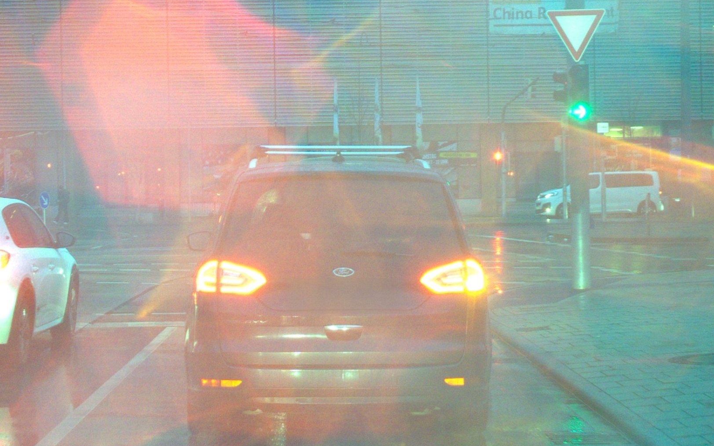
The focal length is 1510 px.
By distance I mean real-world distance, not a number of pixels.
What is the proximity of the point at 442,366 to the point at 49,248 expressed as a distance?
201 inches

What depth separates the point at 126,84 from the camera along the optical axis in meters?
76.0

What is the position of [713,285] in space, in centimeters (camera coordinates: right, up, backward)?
(503, -87, -2117)

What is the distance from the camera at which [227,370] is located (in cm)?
821

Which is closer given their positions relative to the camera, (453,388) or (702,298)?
(453,388)

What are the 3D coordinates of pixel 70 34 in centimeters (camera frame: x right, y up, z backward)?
(-1445, 941, -7599)

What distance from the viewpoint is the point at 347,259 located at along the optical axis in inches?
326

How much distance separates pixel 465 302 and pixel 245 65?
68.3 metres

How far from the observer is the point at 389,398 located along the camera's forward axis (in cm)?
818

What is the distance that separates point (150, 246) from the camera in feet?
26.6

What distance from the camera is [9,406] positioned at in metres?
12.2

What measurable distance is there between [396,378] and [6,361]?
4.98 m

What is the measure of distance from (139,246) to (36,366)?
4.51 metres

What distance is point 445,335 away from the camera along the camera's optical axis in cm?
835

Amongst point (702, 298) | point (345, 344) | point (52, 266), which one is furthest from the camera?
point (702, 298)

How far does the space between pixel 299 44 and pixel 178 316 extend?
6812 centimetres

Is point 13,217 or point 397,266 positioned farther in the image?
point 13,217

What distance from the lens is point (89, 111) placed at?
76.2 m

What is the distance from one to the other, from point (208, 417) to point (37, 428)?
4498mm

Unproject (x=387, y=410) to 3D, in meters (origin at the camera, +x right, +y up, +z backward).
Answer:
(0.17, -1.02, -8.24)

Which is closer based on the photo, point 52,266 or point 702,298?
point 52,266

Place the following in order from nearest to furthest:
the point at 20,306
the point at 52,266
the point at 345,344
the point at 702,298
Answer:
1. the point at 345,344
2. the point at 20,306
3. the point at 52,266
4. the point at 702,298

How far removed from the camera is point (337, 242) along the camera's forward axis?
826 centimetres
